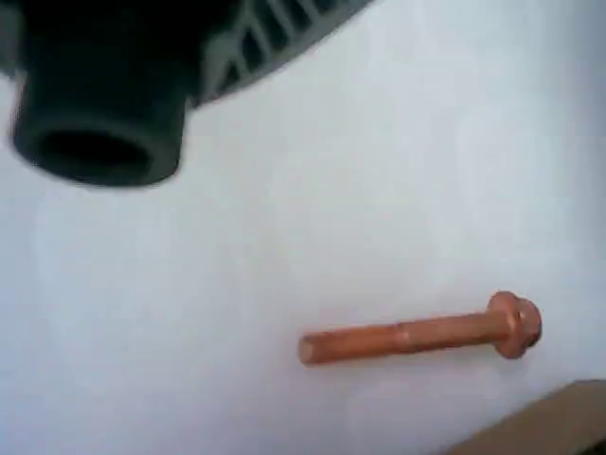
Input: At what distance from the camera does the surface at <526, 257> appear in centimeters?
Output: about 23.8 cm
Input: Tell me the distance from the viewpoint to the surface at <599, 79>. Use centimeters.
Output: about 21.8 cm
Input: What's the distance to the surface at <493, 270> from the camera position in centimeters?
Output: about 24.3 cm
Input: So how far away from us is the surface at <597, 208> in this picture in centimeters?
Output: about 22.6 cm
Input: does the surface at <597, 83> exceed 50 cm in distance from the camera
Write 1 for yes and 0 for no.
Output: 0
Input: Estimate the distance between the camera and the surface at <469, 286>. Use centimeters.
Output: about 24.7 cm
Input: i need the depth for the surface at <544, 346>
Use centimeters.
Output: about 24.2 cm
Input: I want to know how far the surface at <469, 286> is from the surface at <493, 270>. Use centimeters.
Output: about 1.6 cm
